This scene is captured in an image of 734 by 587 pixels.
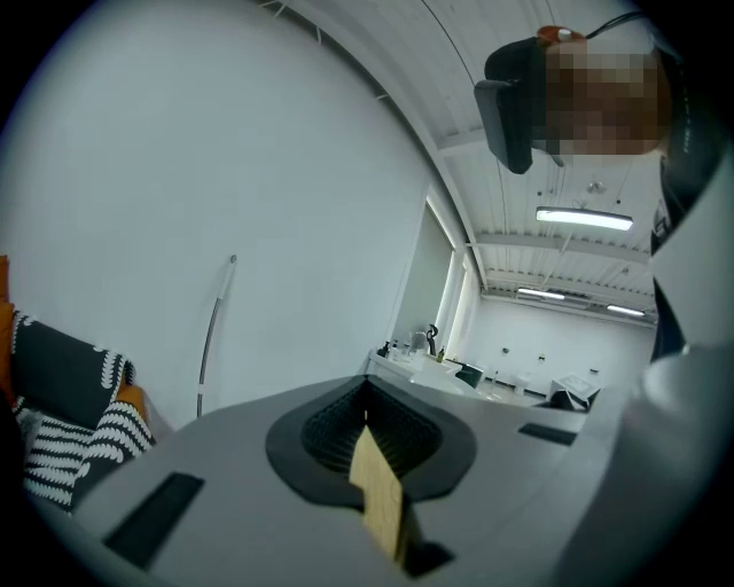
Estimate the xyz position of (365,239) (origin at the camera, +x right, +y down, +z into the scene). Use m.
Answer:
(-0.007, -0.327, 1.009)

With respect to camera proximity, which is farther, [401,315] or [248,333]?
[401,315]

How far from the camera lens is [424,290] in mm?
1872

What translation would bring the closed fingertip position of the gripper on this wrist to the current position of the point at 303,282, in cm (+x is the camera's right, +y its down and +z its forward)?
(-30.1, -10.5, 66.9)

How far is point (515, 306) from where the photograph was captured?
360.5cm

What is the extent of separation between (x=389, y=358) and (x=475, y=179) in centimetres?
200.0

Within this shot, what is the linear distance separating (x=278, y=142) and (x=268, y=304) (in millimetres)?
687

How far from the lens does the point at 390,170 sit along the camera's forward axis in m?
1.057

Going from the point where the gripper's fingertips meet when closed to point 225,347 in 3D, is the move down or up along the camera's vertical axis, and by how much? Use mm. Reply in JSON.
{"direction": "down", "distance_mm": 163}

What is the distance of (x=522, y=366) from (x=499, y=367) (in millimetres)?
606

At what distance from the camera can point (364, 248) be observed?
1.014 m

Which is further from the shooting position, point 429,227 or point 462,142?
point 429,227

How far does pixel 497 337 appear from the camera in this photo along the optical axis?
3.783 metres

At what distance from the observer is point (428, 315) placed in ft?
6.846

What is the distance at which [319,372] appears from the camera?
0.934m

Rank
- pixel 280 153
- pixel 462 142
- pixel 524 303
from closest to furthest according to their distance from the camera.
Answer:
pixel 280 153 → pixel 462 142 → pixel 524 303

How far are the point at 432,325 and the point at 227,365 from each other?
2.069 m

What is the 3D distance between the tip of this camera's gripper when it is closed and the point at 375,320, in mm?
1120

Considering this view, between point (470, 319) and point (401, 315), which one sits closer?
point (401, 315)

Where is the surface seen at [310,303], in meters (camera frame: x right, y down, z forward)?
(-0.275, 0.047, 0.824)

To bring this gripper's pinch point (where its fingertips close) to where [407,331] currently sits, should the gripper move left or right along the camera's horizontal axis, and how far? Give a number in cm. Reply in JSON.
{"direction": "right", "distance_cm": 42.0}

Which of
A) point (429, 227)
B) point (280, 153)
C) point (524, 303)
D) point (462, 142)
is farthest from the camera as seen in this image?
point (524, 303)

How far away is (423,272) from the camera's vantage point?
1779 mm

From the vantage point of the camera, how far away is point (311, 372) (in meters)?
0.893

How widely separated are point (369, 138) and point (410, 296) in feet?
4.345

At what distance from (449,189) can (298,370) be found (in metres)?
2.044

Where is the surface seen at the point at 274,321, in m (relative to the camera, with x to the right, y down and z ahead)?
(-0.403, 0.123, 0.706)
